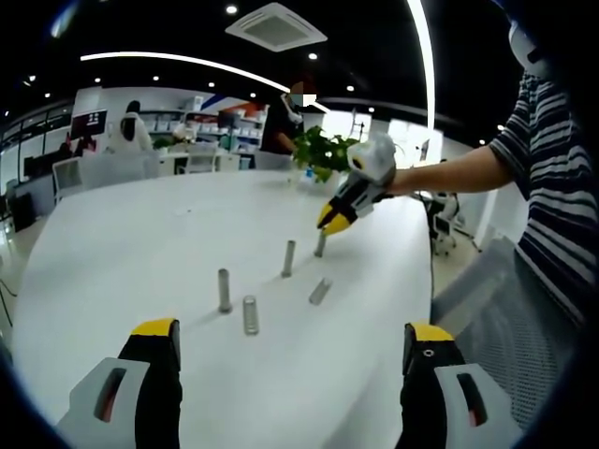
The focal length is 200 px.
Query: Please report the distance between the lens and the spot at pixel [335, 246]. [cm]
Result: 43.1 centimetres
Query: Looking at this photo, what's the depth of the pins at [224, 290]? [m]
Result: 0.202 metres
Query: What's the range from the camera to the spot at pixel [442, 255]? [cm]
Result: 263.2 centimetres
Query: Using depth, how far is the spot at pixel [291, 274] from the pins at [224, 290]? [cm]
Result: 13.0 centimetres
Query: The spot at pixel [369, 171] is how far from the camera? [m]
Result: 0.295 metres
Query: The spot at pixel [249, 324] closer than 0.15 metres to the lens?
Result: No
